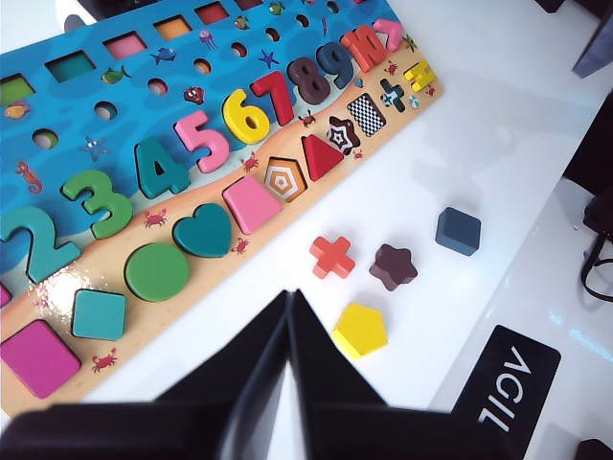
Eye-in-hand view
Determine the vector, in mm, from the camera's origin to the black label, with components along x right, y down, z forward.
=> (149, 131, 344)
